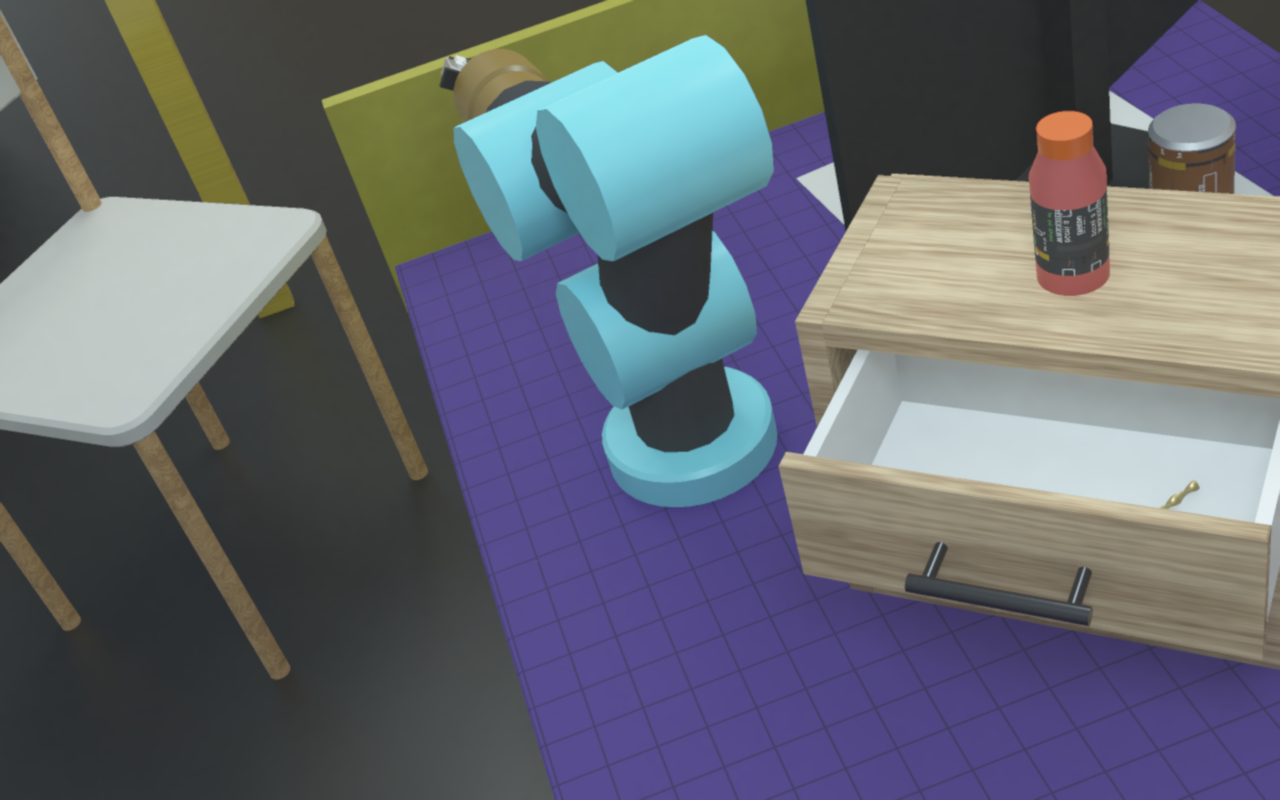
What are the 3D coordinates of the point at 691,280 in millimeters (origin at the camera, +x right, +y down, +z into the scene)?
(36, -83, 1072)

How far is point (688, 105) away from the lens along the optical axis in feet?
3.092

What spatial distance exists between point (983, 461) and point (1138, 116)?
2.070 feet

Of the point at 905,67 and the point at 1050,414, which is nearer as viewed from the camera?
the point at 1050,414

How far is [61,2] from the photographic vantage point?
410.2 centimetres

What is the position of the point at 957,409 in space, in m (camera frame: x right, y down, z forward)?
(0.211, 0.006, 1.027)

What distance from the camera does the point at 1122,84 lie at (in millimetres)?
1522

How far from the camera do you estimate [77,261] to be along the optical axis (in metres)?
2.066

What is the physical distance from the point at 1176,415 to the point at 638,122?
1.234 feet

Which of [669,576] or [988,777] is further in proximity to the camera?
[669,576]

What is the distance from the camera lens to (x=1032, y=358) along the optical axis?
2.933ft

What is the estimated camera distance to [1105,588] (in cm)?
84.3

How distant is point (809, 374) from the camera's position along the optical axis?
0.981m

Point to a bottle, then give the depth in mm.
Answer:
(1069,207), 874 mm

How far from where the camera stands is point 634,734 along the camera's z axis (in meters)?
1.056

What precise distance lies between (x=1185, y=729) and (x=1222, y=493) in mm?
155

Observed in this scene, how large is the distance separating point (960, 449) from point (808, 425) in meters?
0.263
